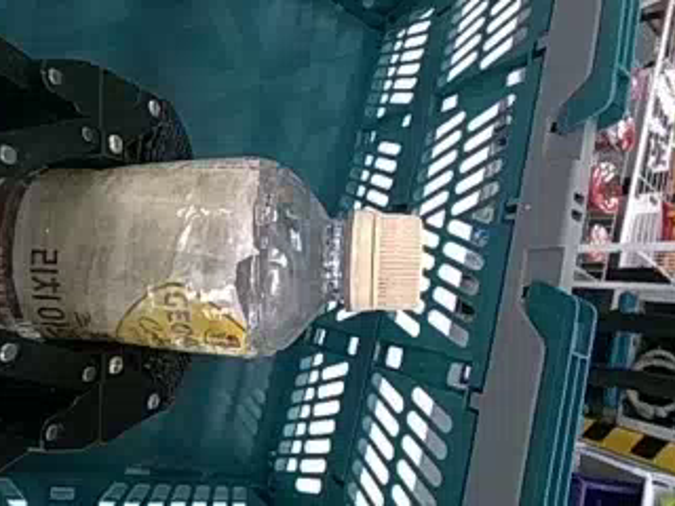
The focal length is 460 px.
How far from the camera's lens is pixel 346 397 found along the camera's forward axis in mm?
302

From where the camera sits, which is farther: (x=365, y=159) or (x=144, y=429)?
(x=365, y=159)

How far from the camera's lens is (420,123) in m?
0.324

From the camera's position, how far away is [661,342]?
5.633ft

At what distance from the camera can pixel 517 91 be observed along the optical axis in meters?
0.250

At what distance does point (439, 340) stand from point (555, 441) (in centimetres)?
8.0

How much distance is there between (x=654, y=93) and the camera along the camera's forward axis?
1.048m

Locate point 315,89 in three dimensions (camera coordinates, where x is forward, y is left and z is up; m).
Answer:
(0.402, 0.019, 0.143)

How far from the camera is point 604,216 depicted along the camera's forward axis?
121.9 cm

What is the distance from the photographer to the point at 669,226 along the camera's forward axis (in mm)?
992

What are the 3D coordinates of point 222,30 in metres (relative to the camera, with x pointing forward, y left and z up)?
(0.365, 0.091, 0.176)

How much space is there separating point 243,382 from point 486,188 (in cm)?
23.8

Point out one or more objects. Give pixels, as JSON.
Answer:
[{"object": "pale cap", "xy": [387, 262]}]

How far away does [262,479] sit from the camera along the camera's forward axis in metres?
0.361

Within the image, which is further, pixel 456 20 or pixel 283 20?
pixel 283 20

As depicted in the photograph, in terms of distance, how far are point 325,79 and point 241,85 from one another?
78 mm

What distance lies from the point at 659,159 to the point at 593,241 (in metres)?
0.259

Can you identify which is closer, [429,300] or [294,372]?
[429,300]
